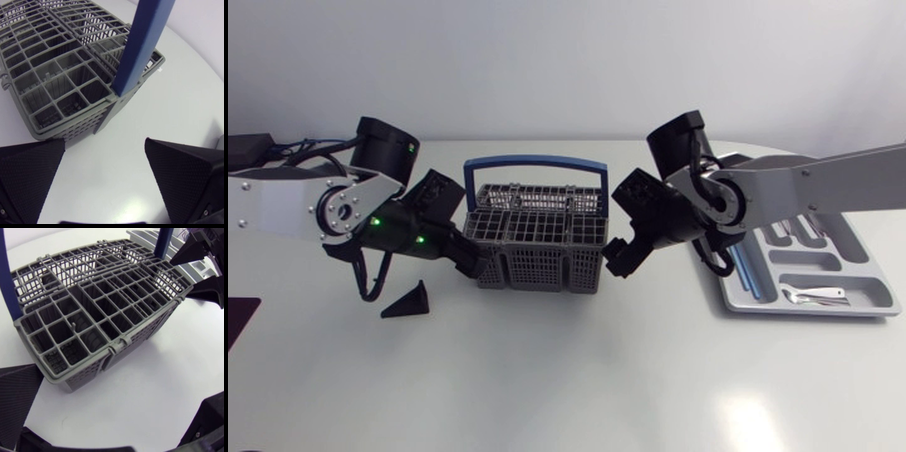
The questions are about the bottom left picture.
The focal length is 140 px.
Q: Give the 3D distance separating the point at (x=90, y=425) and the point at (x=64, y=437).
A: 0.042 meters
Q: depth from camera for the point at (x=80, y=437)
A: 0.164 meters
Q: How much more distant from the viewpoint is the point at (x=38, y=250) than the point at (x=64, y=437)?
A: 0.187 meters
